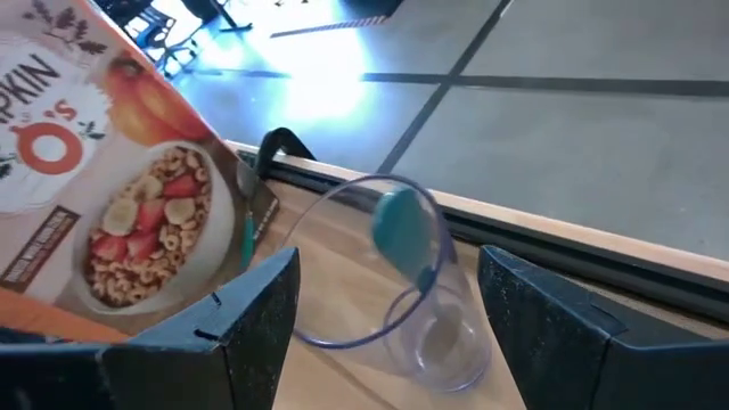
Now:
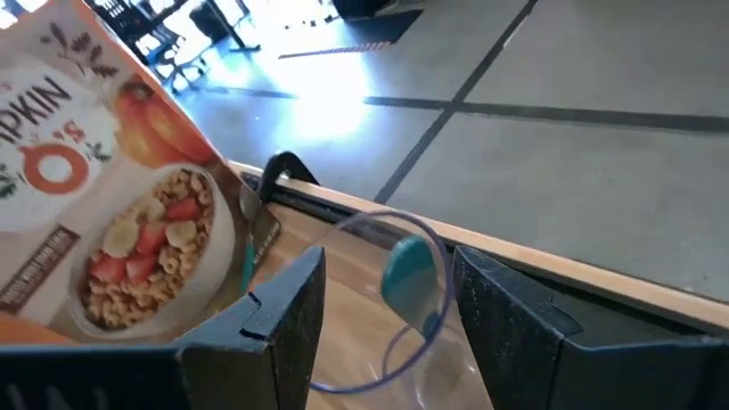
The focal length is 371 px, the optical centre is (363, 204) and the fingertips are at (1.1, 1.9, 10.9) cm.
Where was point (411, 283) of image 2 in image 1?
[403, 241]
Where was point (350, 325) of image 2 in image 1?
[351, 294]
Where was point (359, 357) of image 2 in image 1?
[359, 320]
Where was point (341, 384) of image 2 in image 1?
[335, 340]
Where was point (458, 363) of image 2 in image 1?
[456, 324]
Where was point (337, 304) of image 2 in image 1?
[339, 275]
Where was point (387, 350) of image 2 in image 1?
[388, 312]
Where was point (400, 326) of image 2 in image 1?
[400, 291]
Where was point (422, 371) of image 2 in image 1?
[421, 333]
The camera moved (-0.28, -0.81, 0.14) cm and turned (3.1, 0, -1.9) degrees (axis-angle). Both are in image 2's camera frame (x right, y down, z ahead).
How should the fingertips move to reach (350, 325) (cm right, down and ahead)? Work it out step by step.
Match in image 1: (351, 294)
Lens distortion: small
With the camera's turn undone = (351, 294) rotated by (-3.1, 0, 1.9) degrees = (347, 315)
Shift in y = 315 - 325 = -10 px
Pixels from centre = 315 - 204 = 111 px
Depth = (focal length × move down - pixels from centre × move ahead) / shift = (371 × (-0.81) - 111 × 0.14) / (-10) = (-300.51 - 15.54) / (-10) = -316.05 / (-10) = 31.6 cm
Right of the camera = (x - centre x) × depth / focal length = (350 - 363) × 31.6 / 371 = -1.1 cm
Down from the camera = (y - centre y) × depth / focal length = (325 - 204) × 31.6 / 371 = 10.3 cm
Offset = (right, down, depth) - fingertips = (-1.1, 10.3, 31.6) - (1.1, 1.9, 10.9) = (-2.2, 8.4, 20.7) cm
Between the fingers? no
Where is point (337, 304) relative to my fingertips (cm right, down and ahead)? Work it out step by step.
Match in image 1: (339, 275)
Lens distortion: small
With the camera's turn undone = (339, 275) rotated by (-3.1, 0, 1.9) degrees = (336, 295)
Shift in y = 295 - 304 = -9 px, too small to triangulate
Depth by eye ≈ 34.7 cm
Right of the camera = (x - centre x) × depth / focal length = (337 - 363) × 34.7 / 371 = -2.4 cm
Down from the camera = (y - centre y) × depth / focal length = (304 - 204) × 34.7 / 371 = 9.4 cm
Offset = (right, down, depth) - fingertips = (-2.4, 9.4, 34.7) - (1.1, 1.9, 10.9) = (-3.5, 7.5, 23.8) cm
Between the fingers? no
